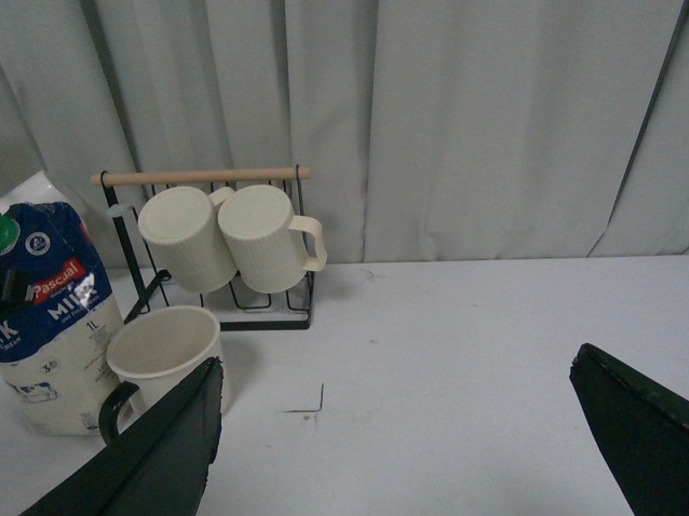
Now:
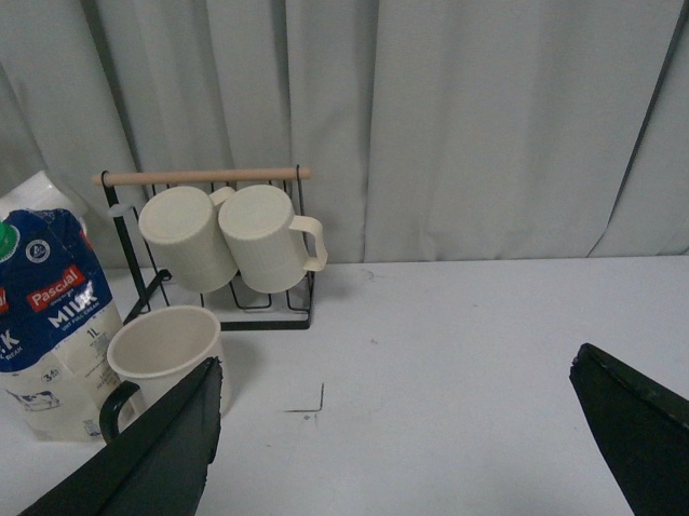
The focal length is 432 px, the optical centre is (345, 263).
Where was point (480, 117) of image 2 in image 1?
[479, 116]
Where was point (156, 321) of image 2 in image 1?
[155, 321]
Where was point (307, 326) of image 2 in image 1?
[306, 326]
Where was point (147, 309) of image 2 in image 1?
[146, 309]
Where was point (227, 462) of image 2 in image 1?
[228, 462]
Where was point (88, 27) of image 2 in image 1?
[87, 27]
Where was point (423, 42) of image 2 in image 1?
[423, 42]
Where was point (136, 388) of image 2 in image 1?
[135, 388]
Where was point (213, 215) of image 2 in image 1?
[212, 215]
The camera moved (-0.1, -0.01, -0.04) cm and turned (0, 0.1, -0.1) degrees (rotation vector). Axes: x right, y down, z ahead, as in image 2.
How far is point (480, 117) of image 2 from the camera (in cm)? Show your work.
Same point in image 1: (479, 116)
Lens distortion: small
With the camera's turn undone = (479, 116) rotated by (0, -0.1, 0.1) degrees = (478, 116)
Shift in x = 478 - 480 = -2 px, too small to triangulate
Depth by eye ≈ 49.9 cm
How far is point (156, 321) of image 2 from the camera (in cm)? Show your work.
Same point in image 1: (155, 321)
Lens distortion: small
With the camera's turn undone = (155, 321) rotated by (0, -0.1, 0.1) degrees = (154, 321)
Shift in x = 154 - 156 = -2 px, too small to triangulate
Depth by eye ≈ 40.3 cm
